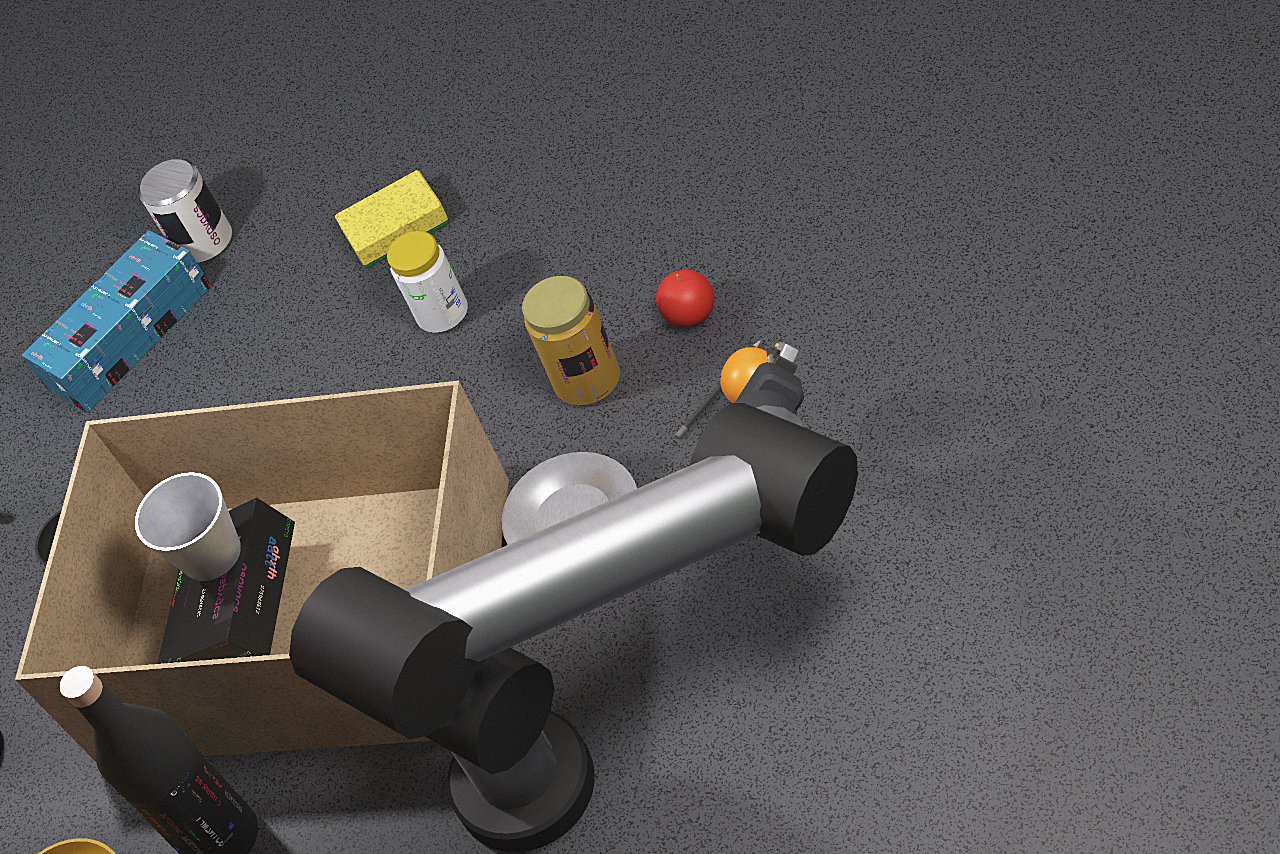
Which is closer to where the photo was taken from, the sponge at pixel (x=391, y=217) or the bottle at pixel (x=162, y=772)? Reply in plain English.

The nearer one is the bottle.

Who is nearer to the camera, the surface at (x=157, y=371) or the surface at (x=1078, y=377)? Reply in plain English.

I'd say the surface at (x=1078, y=377).

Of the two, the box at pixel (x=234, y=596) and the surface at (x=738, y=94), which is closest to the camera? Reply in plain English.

It looks like the box at pixel (x=234, y=596) is nearer.

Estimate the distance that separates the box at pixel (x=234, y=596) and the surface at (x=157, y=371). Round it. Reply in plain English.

About 44 cm.

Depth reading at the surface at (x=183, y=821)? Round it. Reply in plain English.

Looks like 178 cm.

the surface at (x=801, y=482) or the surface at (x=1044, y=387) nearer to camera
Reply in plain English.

That's the surface at (x=801, y=482).

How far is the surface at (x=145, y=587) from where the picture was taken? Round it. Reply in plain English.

I'd say 208 cm.

